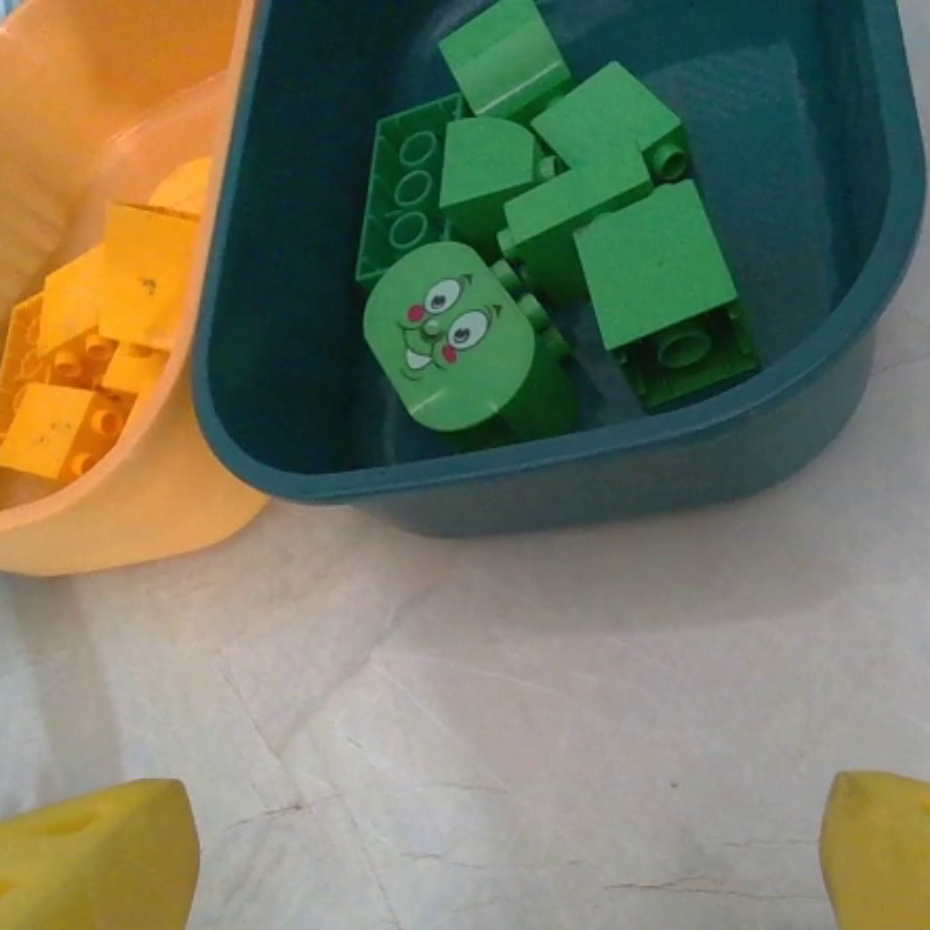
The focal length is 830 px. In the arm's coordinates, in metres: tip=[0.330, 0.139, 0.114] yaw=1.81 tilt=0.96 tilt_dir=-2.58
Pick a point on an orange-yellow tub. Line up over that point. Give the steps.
Orange-yellow tub: pixel (41, 527)
Where the gripper would land: (700, 852)
Error right in the picture ≈ -0.155 m
Error up in the picture ≈ 0.082 m
Picture right, in the arm's axes = (cos(yaw), sin(yaw)) = (cos(1.81), sin(1.81)) = (-0.237, 0.972)
Picture up, in the arm's axes = (-sin(yaw), cos(yaw)) = (-0.972, -0.237)
Move = error right * picture right + error up * picture up = -0.155 * (-0.237, 0.972) + 0.082 * (-0.972, -0.237) = (-0.043, -0.170) m
Target = tip + move = (0.330, 0.139) + (-0.043, -0.170) = (0.287, -0.031) m
Length of the move = sqrt((-0.043)^2 + (-0.170)^2) = 0.175 m
Lined up to begin with (within 0.02 m)? 0.175 >= 0.02, so no
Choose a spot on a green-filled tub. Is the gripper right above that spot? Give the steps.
Green-filled tub: pixel (630, 474)
Where the gripper would land: (700, 852)
Error right in the picture ≈ 0.003 m
Error up in the picture ≈ 0.069 m
Picture right, in the arm's axes = (cos(yaw), sin(yaw)) = (cos(1.81), sin(1.81)) = (-0.237, 0.972)
Picture up, in the arm's axes = (-sin(yaw), cos(yaw)) = (-0.972, -0.237)
Move = error right * picture right + error up * picture up = 0.003 * (-0.237, 0.972) + 0.069 * (-0.972, -0.237) = (-0.068, -0.013) m
Target = tip + move = (0.330, 0.139) + (-0.068, -0.013) = (0.262, 0.126) m
Length of the move = sqrt((-0.068)^2 + (-0.013)^2) = 0.069 m
Lined up (within 0.02 m)? 0.069 >= 0.02, so no
